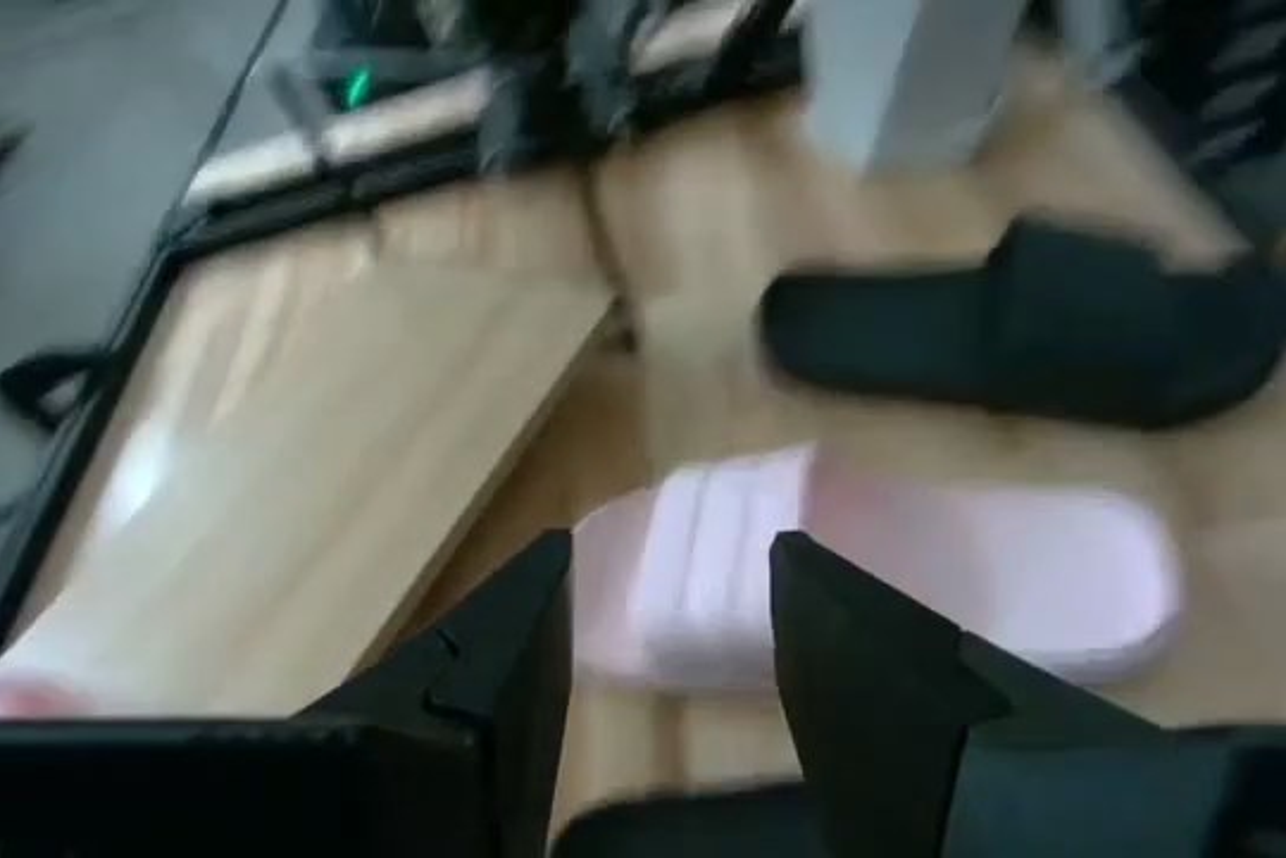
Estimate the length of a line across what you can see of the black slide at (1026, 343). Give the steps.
True span: about 9.1 cm
Edge pixels: (1017, 413), (1042, 222)
Span in the image = sqrt((1042 - 1017)^2 + (413 - 222)^2) = 193 px
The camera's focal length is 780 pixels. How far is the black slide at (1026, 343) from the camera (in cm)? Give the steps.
Distance = focal length * true span / span in the image = 780 * 9.1 / 193 = 36.8 cm
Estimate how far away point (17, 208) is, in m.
3.318
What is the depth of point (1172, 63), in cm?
61.0
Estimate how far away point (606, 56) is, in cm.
60.0
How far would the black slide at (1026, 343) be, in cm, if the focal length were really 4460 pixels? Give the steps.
Distance = focal length * true span / span in the image = 4460 * 9.1 / 193 = 210.3 cm
